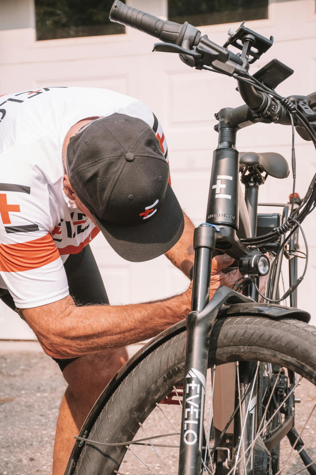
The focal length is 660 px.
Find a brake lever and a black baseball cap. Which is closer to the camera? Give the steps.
Brake lever: pixel (175, 50), depth ≈ 97.1 cm
Black baseball cap: pixel (126, 185), depth ≈ 116.8 cm
Comparison: 97.1 < 116.8
Answer: brake lever
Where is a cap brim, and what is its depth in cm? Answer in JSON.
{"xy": [147, 232], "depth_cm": 125.4}
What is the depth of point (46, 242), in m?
1.25
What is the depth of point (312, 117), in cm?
108.6
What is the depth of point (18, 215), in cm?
121.4
